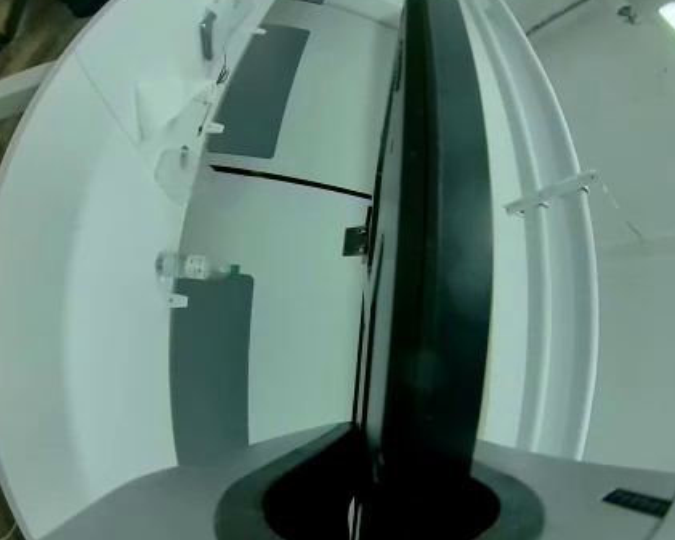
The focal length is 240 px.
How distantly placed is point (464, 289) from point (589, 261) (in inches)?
42.55

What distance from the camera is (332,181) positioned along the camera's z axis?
1313 mm

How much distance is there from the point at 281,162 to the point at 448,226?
4.460 ft

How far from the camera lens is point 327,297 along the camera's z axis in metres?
1.18

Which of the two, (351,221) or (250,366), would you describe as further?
(351,221)

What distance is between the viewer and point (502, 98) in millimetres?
1136

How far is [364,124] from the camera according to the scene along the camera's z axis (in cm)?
145.5

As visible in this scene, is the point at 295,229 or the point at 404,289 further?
the point at 295,229

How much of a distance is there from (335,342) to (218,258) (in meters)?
0.68

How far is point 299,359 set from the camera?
1076 millimetres

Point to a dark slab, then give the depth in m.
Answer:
(430, 302), 0.056 m

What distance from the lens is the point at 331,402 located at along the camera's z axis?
3.482 feet

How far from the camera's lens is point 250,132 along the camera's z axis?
89.3cm

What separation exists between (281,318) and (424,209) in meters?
1.10

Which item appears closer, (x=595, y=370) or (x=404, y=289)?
(x=404, y=289)

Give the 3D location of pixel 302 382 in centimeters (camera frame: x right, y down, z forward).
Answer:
(-17.6, 51.8, 105.6)

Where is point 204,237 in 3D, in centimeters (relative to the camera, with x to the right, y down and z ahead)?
(-61.4, -15.9, 108.6)

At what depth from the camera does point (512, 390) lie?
90.1cm
